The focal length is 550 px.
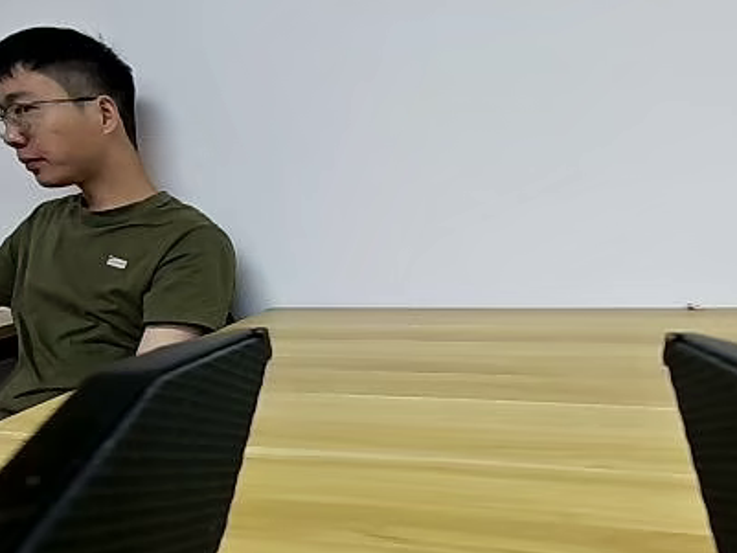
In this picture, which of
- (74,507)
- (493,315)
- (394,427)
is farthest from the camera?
(493,315)

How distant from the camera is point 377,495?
0.378 m

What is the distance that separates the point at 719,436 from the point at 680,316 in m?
0.717

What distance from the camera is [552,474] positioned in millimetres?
377

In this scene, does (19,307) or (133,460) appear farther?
(19,307)

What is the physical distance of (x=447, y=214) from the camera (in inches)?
31.85

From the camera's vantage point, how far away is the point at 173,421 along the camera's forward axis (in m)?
0.071

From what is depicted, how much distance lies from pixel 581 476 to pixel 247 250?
693mm

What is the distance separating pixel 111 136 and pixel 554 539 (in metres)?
0.858

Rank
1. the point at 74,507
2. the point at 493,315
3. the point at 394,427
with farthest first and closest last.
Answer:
1. the point at 493,315
2. the point at 394,427
3. the point at 74,507

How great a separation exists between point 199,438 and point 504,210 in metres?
0.742

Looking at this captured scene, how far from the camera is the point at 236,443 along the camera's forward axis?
0.090 m

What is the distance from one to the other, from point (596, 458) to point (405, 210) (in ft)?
1.679

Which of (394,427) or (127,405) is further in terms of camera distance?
(394,427)

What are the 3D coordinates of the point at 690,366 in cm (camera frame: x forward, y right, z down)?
(8.1, 5.1, 1.4)

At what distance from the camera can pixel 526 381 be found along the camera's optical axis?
539mm

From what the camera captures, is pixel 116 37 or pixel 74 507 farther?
pixel 116 37

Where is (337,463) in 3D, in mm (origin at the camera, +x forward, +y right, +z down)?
(423, -23, 142)

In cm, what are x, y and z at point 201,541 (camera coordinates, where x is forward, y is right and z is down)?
(7.9, -2.2, 3.6)

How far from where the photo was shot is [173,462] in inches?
2.79

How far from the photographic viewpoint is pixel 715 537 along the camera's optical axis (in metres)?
0.074

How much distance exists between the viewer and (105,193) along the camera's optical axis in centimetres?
92.7

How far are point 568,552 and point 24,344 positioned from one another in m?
0.887
